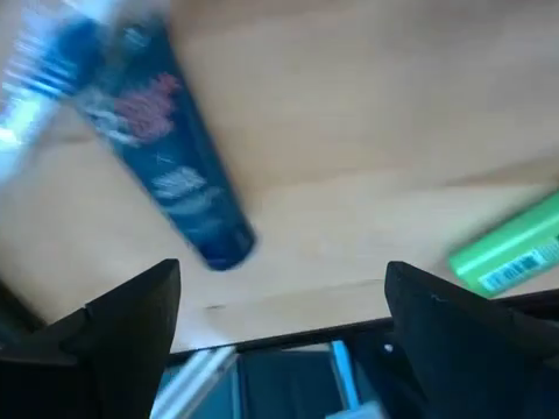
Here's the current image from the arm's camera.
which direction should the robot hand go, and how much, to face the dark blue tube straight on
Answer: left: 4.3 cm, up: 1.7 cm
In gripper-forward terms, how far away is the green bottle from the tips?
Answer: about 8.1 cm
How far left or right should I steer the arm to line up with the green bottle?
Answer: right: 14.2 cm
Question for the scene: gripper goes 4 cm ahead in its facing direction — is the dark blue tube still beyond it?
Answer: yes
